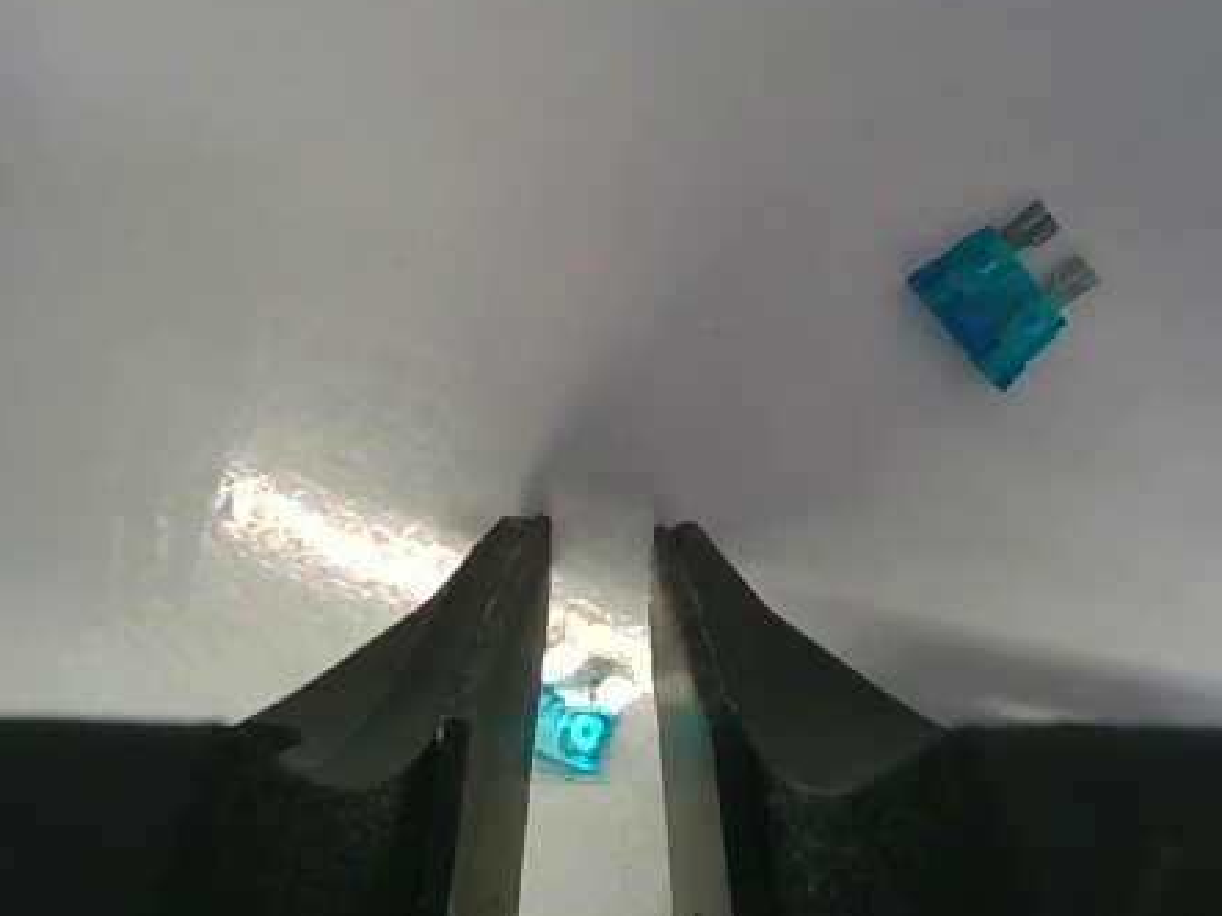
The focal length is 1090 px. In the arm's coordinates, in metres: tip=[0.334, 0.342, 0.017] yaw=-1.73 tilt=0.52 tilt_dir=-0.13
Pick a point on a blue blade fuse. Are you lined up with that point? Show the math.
Blue blade fuse: at (986, 296)
Spot straight below the gripper: (577, 533)
Gap right in the picture ~ 0.051 m
Gap up in the picture ~ 0.036 m
Picture right, in the arm's axes = (cos(yaw), sin(yaw)) = (cos(-1.73), sin(-1.73)) = (-0.159, -0.987)
Picture up, in the arm's axes = (-sin(yaw), cos(yaw)) = (0.987, -0.159)
Move = gap right * picture right + gap up * picture up = 0.051 * (-0.159, -0.987) + 0.036 * (0.987, -0.159) = (0.027, -0.056) m
New position = tip + move = (0.334, 0.342) + (0.027, -0.056) = (0.361, 0.286) m
Length of the move = sqrt(0.027**2 + (-0.056)**2) = 0.062 m
Lined up (within 0.02 m)? 0.062 >= 0.02, so no
